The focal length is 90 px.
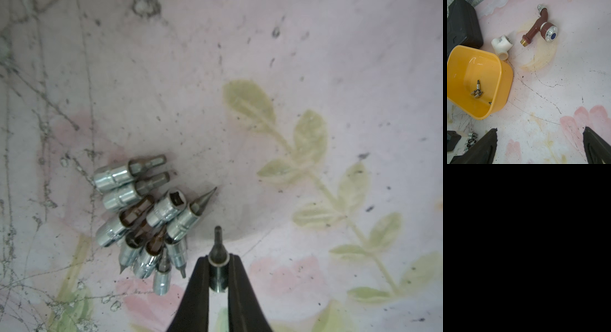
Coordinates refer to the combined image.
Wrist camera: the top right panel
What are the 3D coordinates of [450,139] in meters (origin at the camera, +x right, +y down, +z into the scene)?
(-0.168, 0.117, 0.223)

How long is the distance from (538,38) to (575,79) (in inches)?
5.88

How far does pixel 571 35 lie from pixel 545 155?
11.20 inches

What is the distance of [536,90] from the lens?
0.824 ft

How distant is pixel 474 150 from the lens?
7.3 cm

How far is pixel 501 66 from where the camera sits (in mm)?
229

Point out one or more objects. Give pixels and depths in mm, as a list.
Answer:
- yellow storage box (505,85): 256 mm
- white pipe elbow (502,45): 278 mm
- brown tap (541,29): 224 mm
- black tool case (454,35): 342 mm

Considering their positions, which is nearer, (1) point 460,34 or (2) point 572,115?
(2) point 572,115

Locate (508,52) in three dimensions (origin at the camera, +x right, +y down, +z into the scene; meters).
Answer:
(-0.063, -0.089, 0.308)

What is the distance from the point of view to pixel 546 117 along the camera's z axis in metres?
0.232

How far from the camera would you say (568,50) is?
0.716ft

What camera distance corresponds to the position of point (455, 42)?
1.109 ft

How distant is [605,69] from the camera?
17.9 cm

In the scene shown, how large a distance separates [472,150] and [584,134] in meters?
0.099

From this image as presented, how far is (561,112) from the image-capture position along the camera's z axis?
0.706 ft

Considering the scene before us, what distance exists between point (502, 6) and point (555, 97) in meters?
0.351

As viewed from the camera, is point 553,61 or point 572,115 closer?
point 572,115

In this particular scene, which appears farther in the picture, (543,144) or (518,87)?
(518,87)
